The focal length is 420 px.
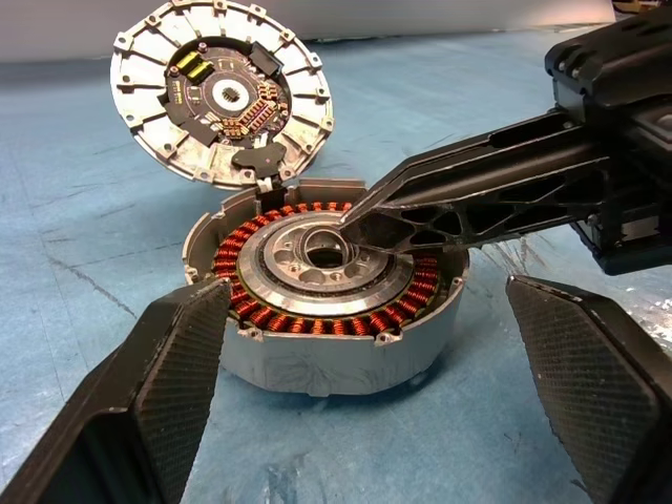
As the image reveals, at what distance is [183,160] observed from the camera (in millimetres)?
162

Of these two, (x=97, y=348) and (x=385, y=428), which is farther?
(x=97, y=348)

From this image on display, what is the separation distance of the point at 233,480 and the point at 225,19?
183mm

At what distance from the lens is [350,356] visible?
0.11 m

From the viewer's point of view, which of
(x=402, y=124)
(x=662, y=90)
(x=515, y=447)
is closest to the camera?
(x=662, y=90)

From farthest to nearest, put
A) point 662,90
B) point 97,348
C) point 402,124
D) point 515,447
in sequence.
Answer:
point 402,124 > point 97,348 > point 515,447 > point 662,90

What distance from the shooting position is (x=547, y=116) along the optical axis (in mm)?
117

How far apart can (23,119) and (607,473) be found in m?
0.41

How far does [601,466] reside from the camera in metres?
0.07

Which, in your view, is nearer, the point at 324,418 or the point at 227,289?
the point at 227,289

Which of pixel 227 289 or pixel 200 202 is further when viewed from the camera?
pixel 200 202

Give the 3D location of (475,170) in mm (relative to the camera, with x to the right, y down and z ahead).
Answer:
(39, -24, 114)

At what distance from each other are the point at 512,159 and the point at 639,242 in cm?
4.2

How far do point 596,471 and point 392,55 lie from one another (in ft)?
1.87

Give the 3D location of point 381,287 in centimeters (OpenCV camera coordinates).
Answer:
(1.4, 1.0, 13.2)

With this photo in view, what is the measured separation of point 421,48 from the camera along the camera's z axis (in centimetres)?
59.5

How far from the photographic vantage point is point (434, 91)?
0.41 m

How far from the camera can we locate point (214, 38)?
0.18 meters

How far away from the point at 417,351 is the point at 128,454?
7.9cm

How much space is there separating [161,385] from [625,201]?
0.382 feet

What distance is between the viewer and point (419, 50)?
1.905ft

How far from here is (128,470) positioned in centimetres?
6.0

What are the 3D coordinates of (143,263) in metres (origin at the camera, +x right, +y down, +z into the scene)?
(-0.085, 0.003, 0.181)
